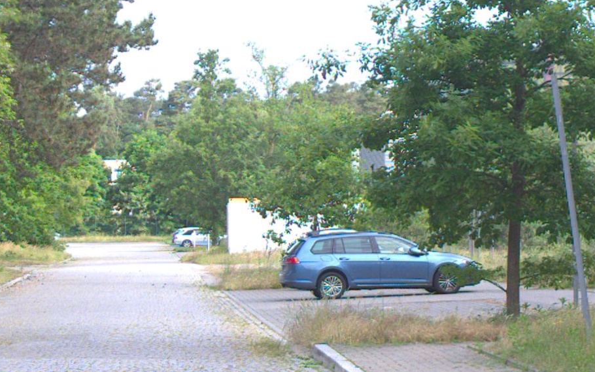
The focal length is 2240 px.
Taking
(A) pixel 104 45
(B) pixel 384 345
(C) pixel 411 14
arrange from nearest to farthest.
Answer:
(B) pixel 384 345 < (C) pixel 411 14 < (A) pixel 104 45

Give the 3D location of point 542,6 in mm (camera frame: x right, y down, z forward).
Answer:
(3202, -2326, 29621)

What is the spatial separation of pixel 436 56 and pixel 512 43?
5.72 feet

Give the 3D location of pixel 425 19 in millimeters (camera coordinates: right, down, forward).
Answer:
(1600, -2064, 28217)

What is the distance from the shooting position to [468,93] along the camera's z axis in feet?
98.3

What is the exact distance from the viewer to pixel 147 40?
73.5 meters

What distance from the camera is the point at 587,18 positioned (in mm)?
28047

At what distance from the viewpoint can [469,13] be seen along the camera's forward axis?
28711mm

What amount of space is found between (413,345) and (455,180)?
2.70 meters

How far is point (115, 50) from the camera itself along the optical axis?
2762 inches

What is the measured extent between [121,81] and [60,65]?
11.7m

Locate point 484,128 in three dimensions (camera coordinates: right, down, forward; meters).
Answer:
(2.26, -0.68, 27.20)

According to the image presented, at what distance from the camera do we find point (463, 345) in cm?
2714

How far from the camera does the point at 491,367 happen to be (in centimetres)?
2300

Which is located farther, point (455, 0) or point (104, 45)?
point (104, 45)

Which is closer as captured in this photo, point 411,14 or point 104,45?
point 411,14

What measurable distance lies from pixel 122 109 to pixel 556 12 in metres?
50.9

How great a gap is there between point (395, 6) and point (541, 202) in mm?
3409

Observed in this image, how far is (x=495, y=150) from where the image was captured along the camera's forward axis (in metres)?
27.9

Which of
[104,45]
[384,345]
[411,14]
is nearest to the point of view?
[384,345]

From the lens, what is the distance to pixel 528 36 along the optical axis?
95.8ft

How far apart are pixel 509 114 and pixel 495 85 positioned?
3.70ft

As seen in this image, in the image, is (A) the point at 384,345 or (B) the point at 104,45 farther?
(B) the point at 104,45
